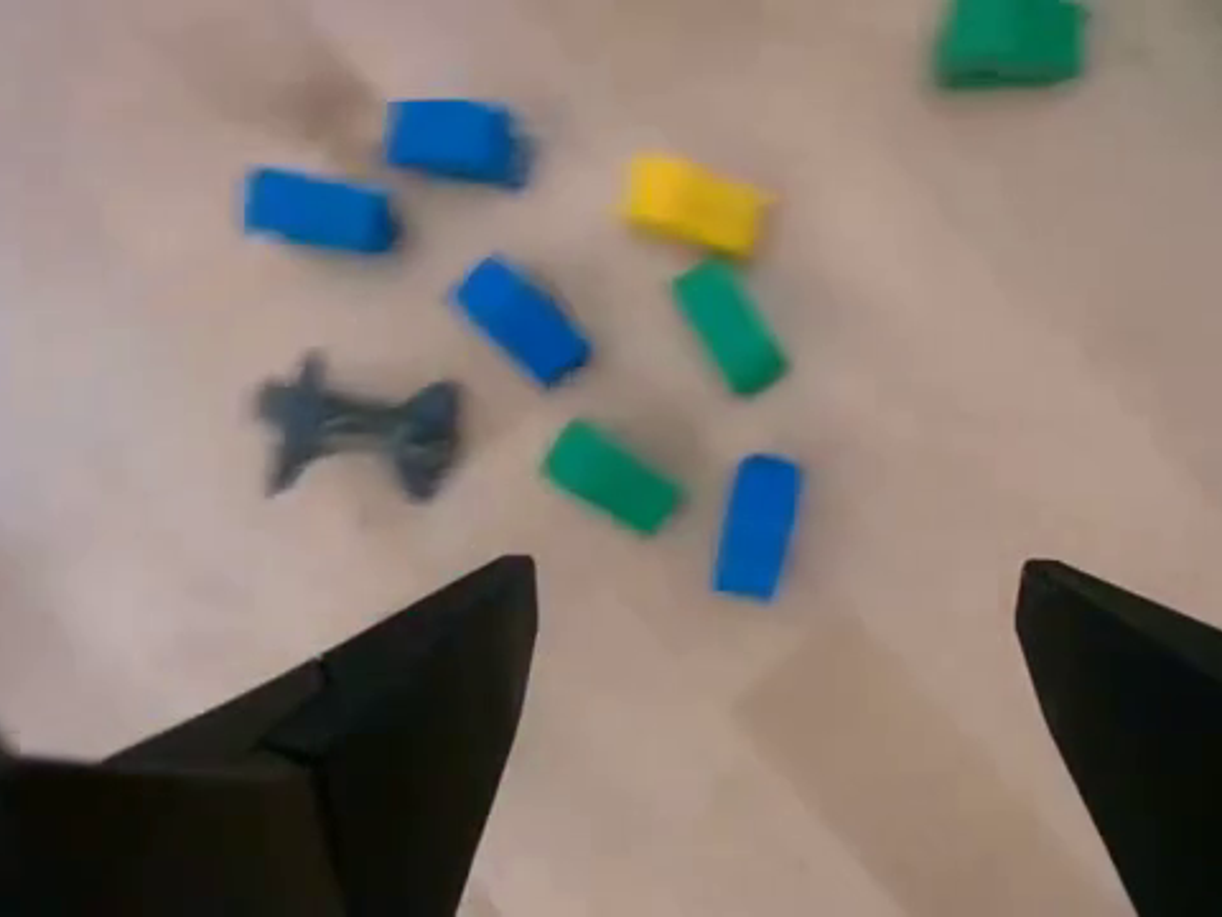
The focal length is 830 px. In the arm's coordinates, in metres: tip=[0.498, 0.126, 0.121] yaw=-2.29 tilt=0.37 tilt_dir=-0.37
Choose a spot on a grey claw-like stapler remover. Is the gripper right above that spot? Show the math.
Grey claw-like stapler remover: at (357, 426)
Where the gripper would land: (806, 517)
Offset right in the picture ≈ -0.132 m
Offset up in the picture ≈ 0.026 m
Picture right, in the arm's axes = (cos(yaw), sin(yaw)) = (cos(-2.29), sin(-2.29)) = (-0.659, -0.752)
Picture up, in the arm's axes = (-sin(yaw), cos(yaw)) = (0.752, -0.659)
Move = offset right · picture right + offset up · picture up = -0.132 · (-0.659, -0.752) + 0.026 · (0.752, -0.659) = (0.107, 0.082) m
New position = tip + move = (0.498, 0.126) + (0.107, 0.082) = (0.605, 0.208) m
Distance to move = √(0.107² + 0.082²) = 0.135 m
Lined up (within 0.02 m)? 0.135 ≥ 0.02, so no
